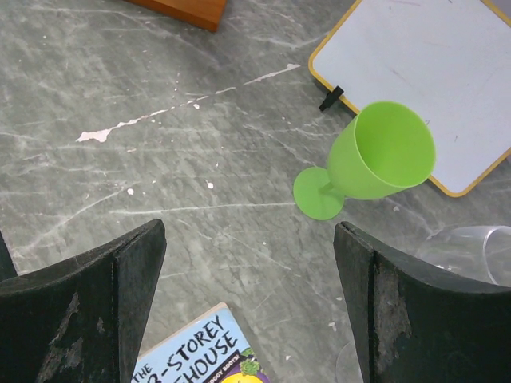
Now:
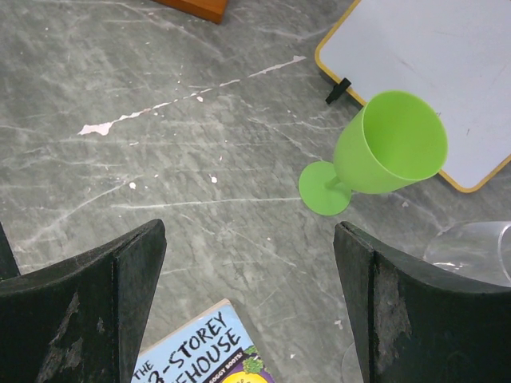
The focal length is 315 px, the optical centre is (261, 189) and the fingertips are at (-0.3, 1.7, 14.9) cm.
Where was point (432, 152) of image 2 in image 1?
[420, 159]
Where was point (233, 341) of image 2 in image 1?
[230, 344]
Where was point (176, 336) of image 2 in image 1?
[174, 339]
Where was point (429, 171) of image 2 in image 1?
[418, 179]
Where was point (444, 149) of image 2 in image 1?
[432, 157]
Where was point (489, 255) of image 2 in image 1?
[477, 258]
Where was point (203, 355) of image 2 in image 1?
[200, 358]
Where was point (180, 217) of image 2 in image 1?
[178, 222]
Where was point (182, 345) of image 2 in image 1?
[180, 348]
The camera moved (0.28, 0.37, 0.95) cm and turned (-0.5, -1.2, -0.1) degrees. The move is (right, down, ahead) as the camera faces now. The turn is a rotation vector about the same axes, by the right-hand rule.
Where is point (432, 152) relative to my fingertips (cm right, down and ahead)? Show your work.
Same point in image 1: (420, 159)
Lens distortion: small
With the camera's turn undone = (420, 159) rotated by (0.5, 1.2, 0.1) degrees = (429, 156)
Shift in y = 156 - 152 = 4 px, too small to triangulate
Estimated depth ≈ 27.9 cm
Right of the camera ≈ 15.3 cm
Down from the camera ≈ -3.3 cm
From the fingertips = (right, down, depth) - fingertips = (15.3, -3.3, 27.9) - (-0.3, 1.7, 14.9) = (15.6, -5.0, 13.0) cm
Between the fingers? no
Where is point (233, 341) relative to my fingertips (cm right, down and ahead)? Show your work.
Same point in image 1: (230, 344)
Lens distortion: small
With the camera's turn undone = (230, 344) rotated by (0.5, 1.2, 0.1) degrees = (236, 340)
Shift in x = 236 - 233 = 3 px, too small to triangulate
Estimated depth ≈ 31.8 cm
Right of the camera ≈ -2.9 cm
Down from the camera ≈ 15.6 cm
From the fingertips = (right, down, depth) - fingertips = (-2.9, 15.6, 31.8) - (-0.3, 1.7, 14.9) = (-2.6, 13.9, 16.9) cm
Between the fingers? no
